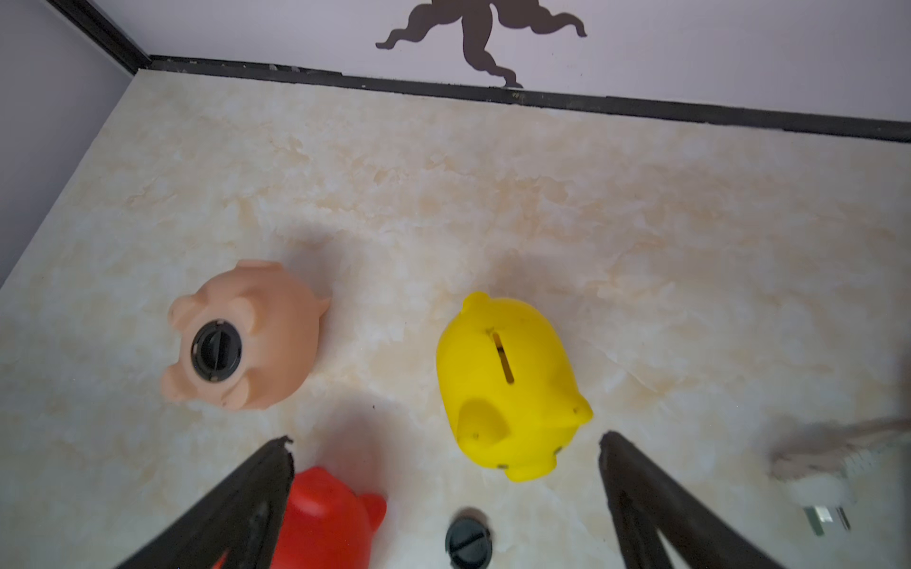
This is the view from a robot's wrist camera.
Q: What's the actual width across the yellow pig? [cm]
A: 9.0 cm.
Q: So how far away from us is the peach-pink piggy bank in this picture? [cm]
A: 23.6 cm.
